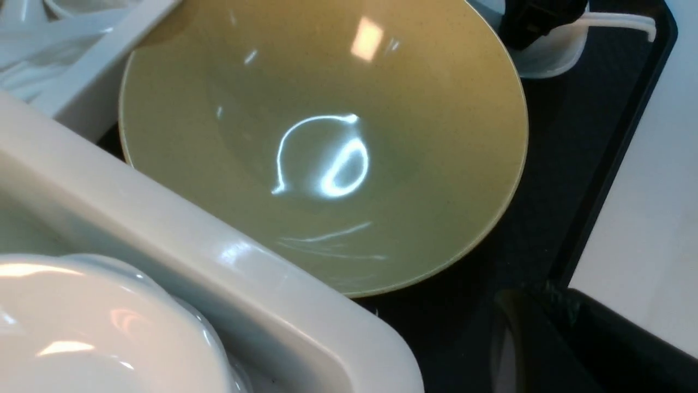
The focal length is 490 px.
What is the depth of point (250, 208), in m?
0.30
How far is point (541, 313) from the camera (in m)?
0.10
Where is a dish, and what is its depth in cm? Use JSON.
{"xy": [323, 115], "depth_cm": 36.0}
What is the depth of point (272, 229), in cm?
30.2
